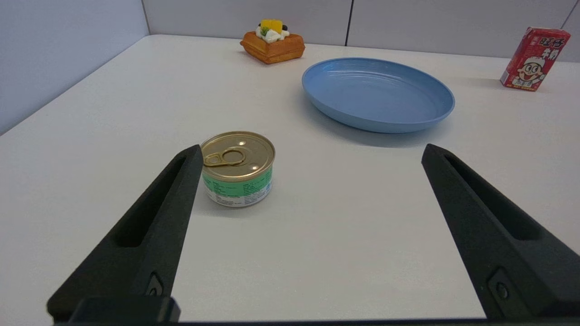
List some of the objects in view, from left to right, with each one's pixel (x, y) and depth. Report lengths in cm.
green tin can: [237, 170]; 23.9 cm
waffle pastry: [292, 46]; 50.3 cm
blue oval plate: [373, 95]; 41.8 cm
red drink carton: [538, 49]; 43.8 cm

